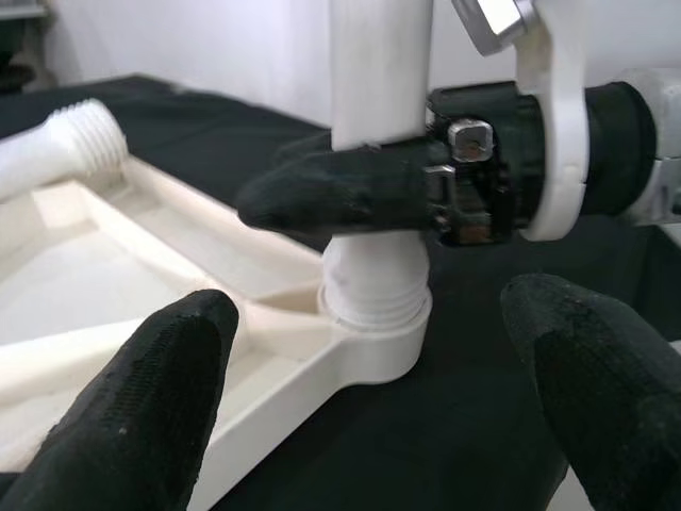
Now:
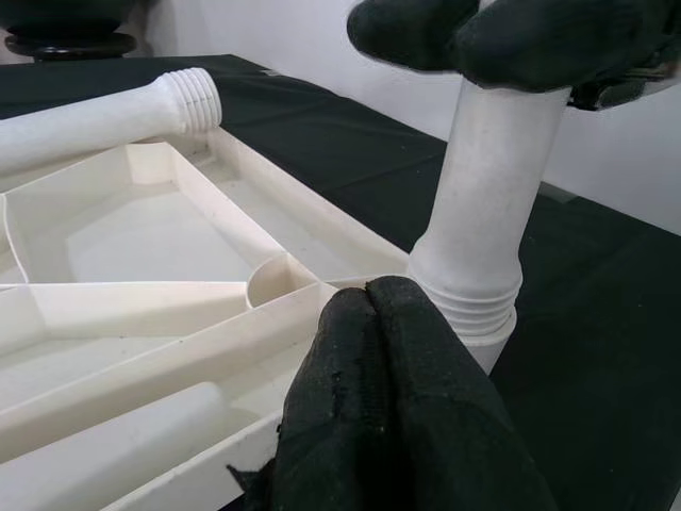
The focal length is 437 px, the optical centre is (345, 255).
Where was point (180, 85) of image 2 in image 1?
[73, 122]
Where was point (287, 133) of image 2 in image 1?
[202, 150]
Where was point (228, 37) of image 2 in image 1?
[131, 56]
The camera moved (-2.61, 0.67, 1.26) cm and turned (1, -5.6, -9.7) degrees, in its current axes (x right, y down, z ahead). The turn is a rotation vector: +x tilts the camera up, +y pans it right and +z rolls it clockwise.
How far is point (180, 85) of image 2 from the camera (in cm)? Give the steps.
Same point in image 1: (73, 122)
Lens distortion: small
Corrected for the turn = (73, 122) rotated by (-1, 5.6, 9.7) degrees = (154, 99)
Parallax in x = 154 - 180 = -26 px
Pixels from centre = 154 - 345 = -191 px
Depth = (focal length * move right - pixels from centre * move ahead) / parallax = (437 * (-2.61) - (-191) * 1.26) / (-26) = (-1140.57 - (-240.66)) / (-26) = -899.91 / (-26) = 34.6 cm
